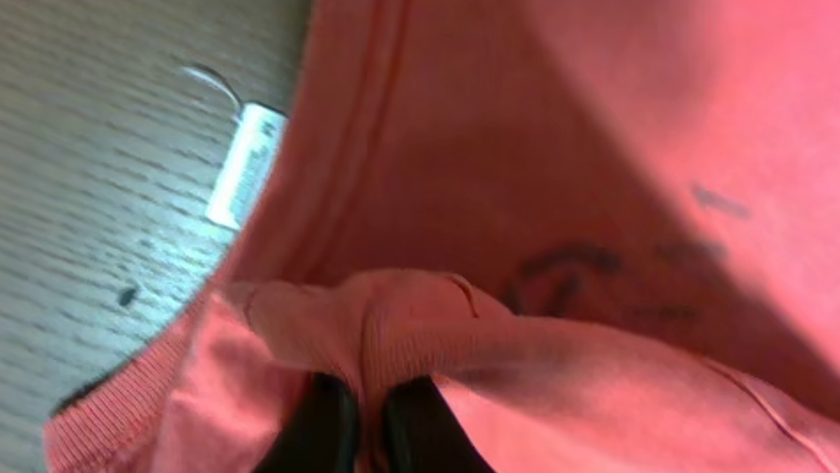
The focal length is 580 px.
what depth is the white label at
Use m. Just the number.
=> 0.145
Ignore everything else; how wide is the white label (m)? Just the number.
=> 0.011
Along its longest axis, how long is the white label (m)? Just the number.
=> 0.032
